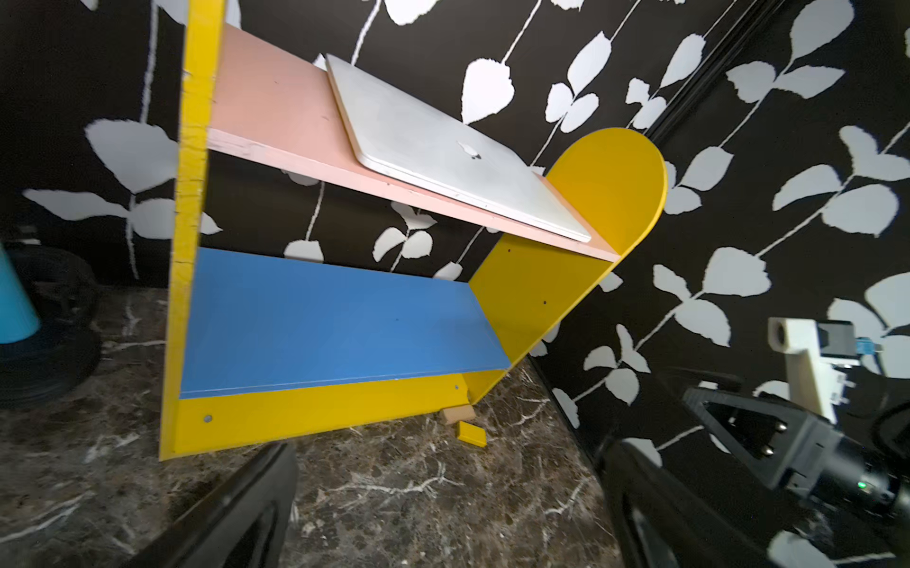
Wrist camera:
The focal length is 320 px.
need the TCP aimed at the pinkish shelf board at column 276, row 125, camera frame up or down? Up.
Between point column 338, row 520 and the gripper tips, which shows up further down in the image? Point column 338, row 520.
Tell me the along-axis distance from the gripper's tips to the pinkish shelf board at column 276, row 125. 170 millimetres.
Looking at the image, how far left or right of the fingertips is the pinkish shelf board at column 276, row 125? Left 113 millimetres.
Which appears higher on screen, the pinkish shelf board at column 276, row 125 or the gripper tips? The pinkish shelf board at column 276, row 125.
